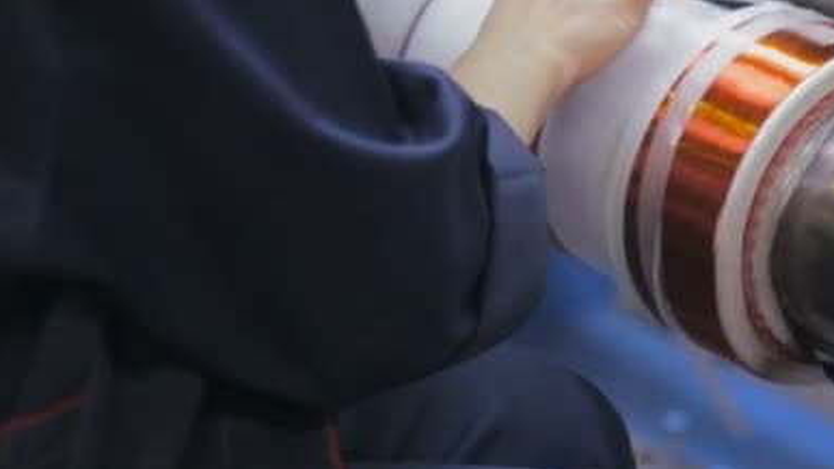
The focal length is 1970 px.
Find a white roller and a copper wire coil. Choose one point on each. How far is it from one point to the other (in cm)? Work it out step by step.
White roller: at (629, 102), depth ≈ 118.8 cm
Copper wire coil: at (716, 176), depth ≈ 112.0 cm
Gap in the image plane ≈ 6.3 cm
Depth gap = 118.8 − 112.0 = 6.8 cm
Straight-line distance = √(gap in the image plane² + depth gap²) = √(6.3² + 6.8²) = 9.3 cm
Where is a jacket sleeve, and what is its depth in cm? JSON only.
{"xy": [297, 143], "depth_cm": 94.6}
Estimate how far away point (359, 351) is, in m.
1.028
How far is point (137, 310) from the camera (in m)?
0.971
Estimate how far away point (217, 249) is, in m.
0.970
